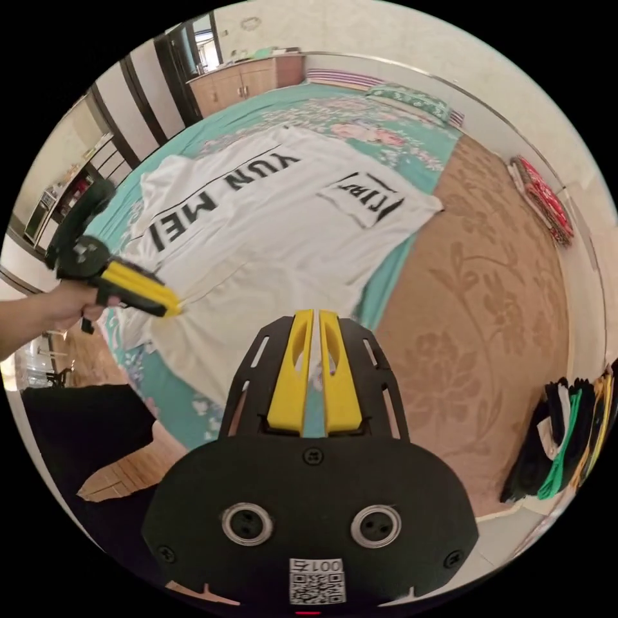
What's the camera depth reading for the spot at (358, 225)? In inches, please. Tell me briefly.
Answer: 11.0 in.
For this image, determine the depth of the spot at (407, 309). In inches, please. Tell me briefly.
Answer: Somewhere near 9.8 in.
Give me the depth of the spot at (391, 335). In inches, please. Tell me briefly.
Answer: Looks like 9.5 in.
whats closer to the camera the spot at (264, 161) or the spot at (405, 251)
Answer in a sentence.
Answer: That's the spot at (405, 251).
